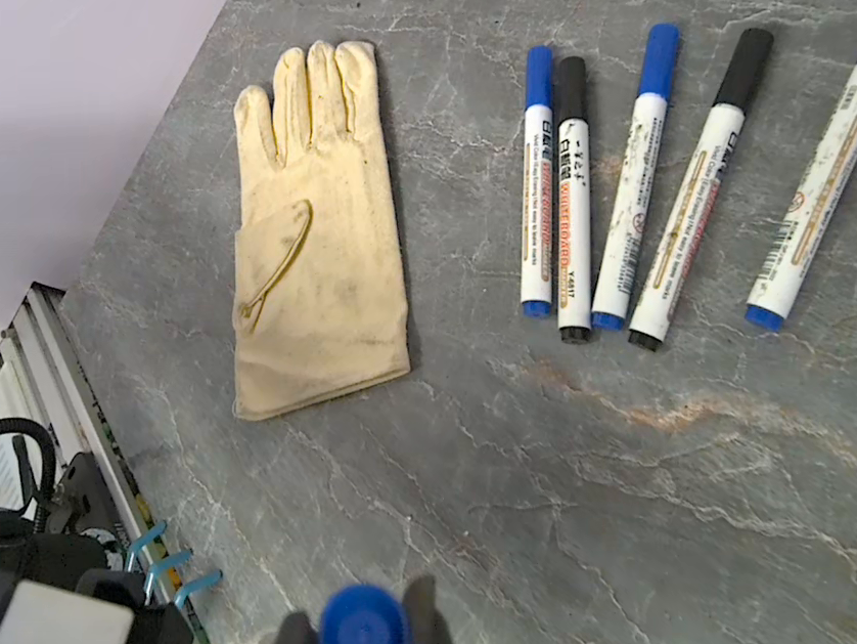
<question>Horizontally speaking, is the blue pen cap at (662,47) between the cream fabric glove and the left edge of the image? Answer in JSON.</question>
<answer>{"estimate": "no"}</answer>
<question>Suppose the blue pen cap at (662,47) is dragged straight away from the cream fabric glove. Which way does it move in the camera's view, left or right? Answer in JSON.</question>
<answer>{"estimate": "right"}</answer>
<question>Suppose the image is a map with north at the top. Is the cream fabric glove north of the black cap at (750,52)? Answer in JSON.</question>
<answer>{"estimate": "no"}</answer>
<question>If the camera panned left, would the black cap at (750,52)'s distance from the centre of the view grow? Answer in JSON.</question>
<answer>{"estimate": "yes"}</answer>
